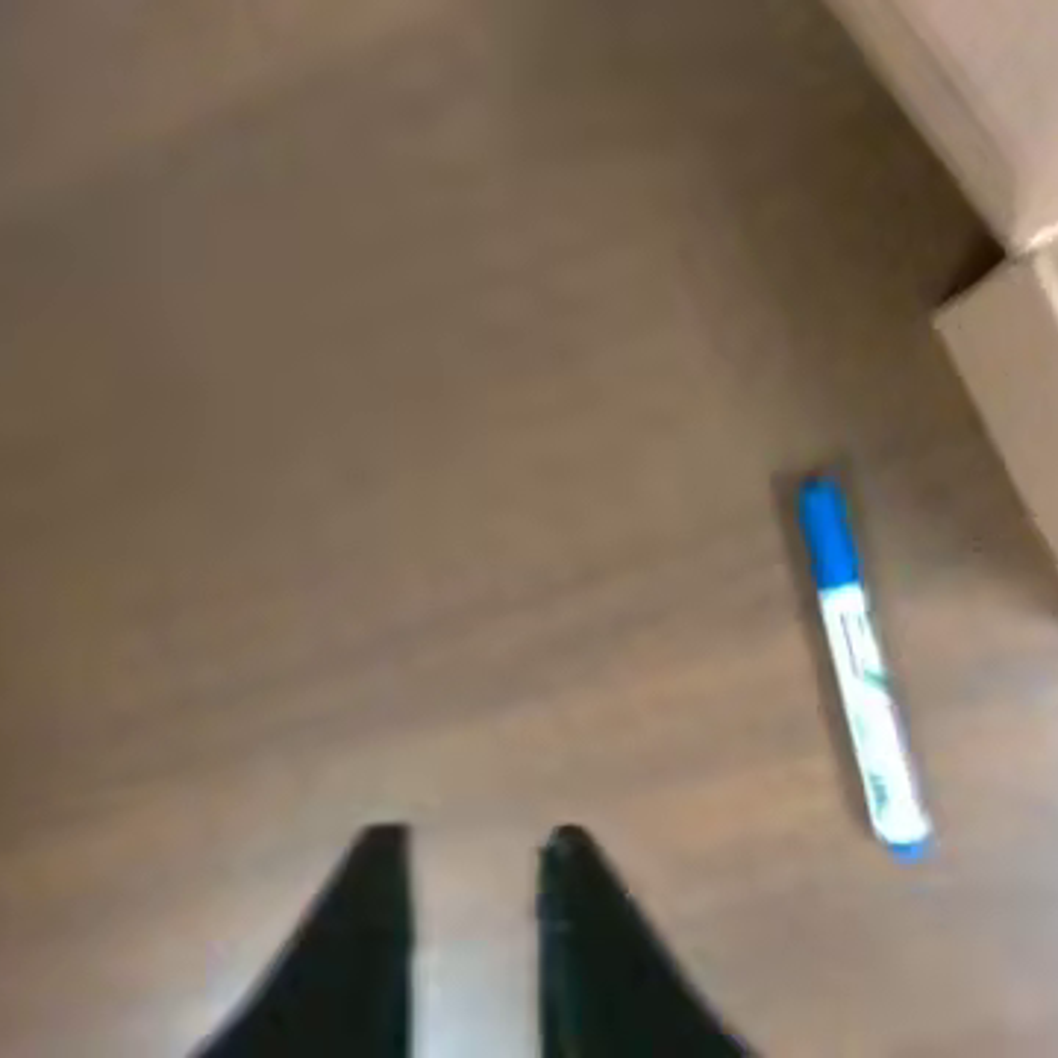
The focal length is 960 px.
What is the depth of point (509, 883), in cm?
39.2
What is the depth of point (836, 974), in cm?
36.7
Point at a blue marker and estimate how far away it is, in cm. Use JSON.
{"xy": [894, 809], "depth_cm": 34.5}
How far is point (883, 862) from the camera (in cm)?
36.1
